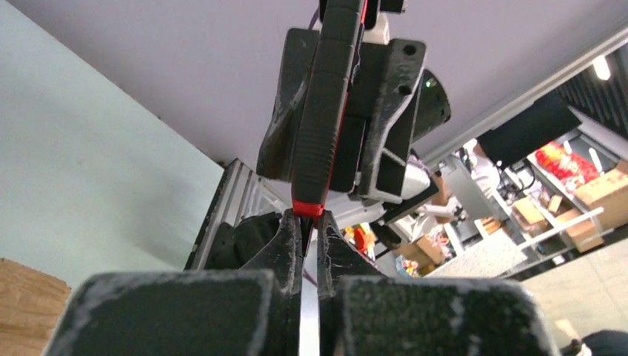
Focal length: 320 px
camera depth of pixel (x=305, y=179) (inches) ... 5.1
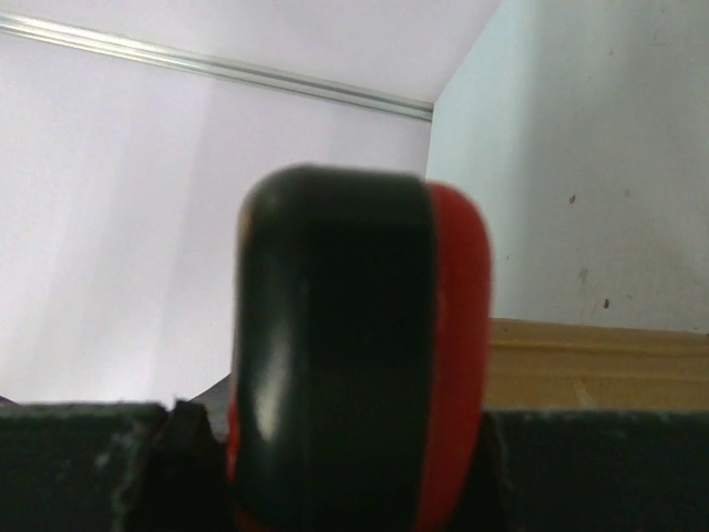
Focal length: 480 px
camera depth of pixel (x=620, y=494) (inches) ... 1.4
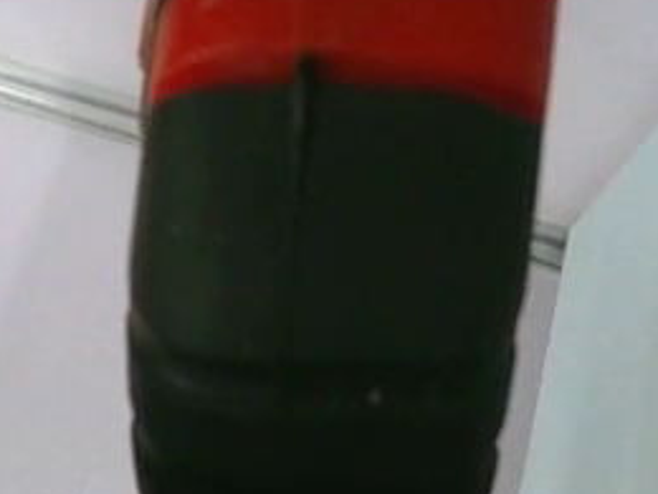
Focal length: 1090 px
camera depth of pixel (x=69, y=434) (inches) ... 34.1
